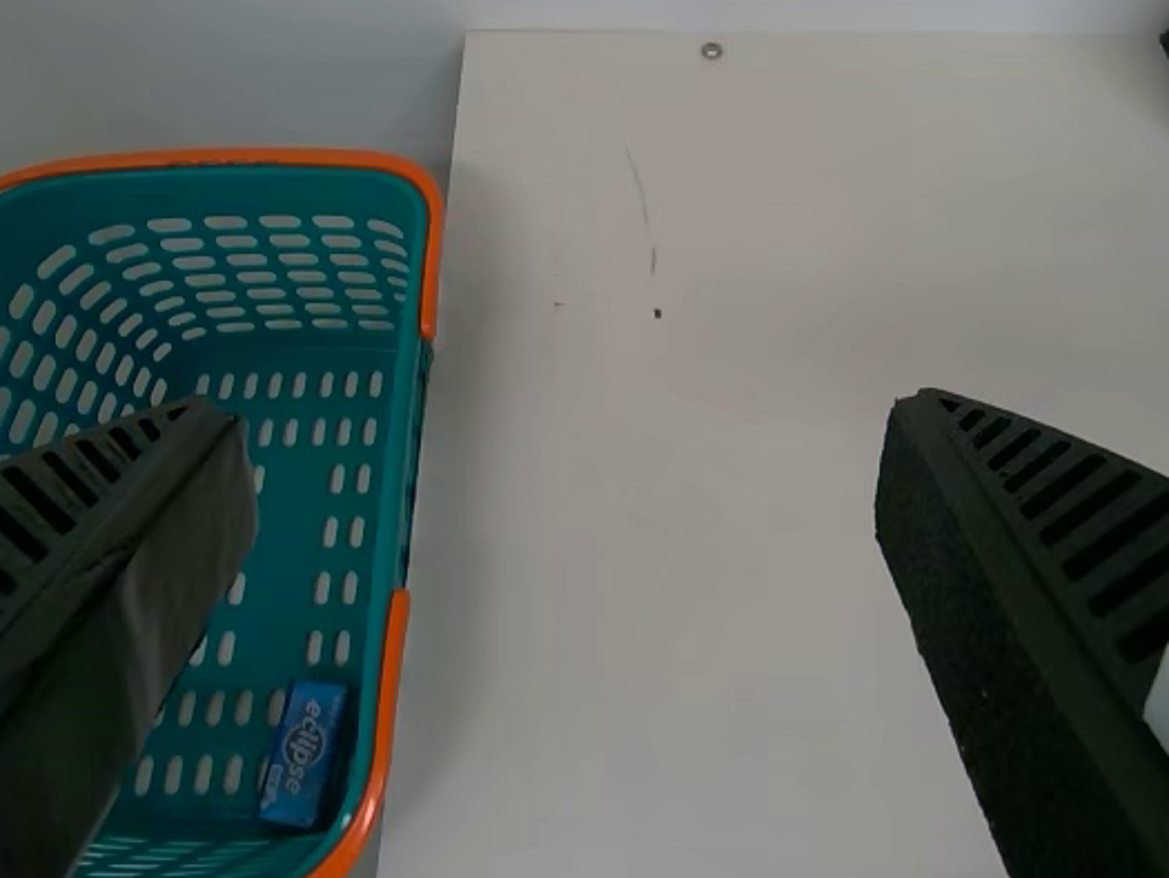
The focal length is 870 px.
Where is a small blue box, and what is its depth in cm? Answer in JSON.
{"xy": [303, 758], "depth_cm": 49.9}
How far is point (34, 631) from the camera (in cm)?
7.3
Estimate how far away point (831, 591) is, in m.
0.429
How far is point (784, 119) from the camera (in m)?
0.569
